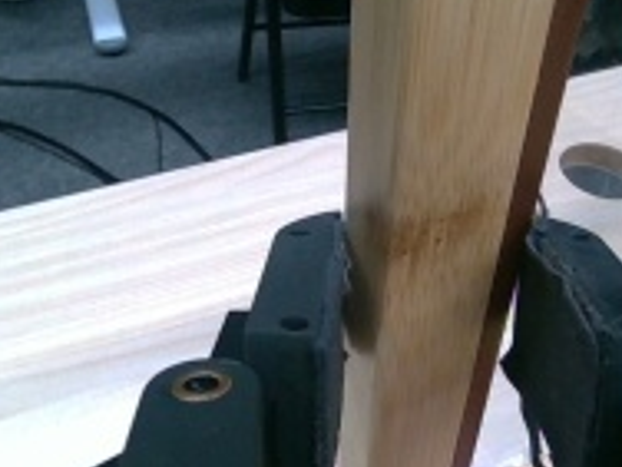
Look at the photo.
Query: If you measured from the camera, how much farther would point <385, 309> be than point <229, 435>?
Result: about 2.9 cm
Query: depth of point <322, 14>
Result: about 105.3 cm
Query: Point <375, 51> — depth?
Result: about 8.0 cm
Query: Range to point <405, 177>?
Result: about 8.3 cm
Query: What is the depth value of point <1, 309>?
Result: about 32.1 cm
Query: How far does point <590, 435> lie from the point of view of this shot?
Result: about 7.6 cm
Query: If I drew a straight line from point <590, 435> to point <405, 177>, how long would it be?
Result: about 3.6 cm
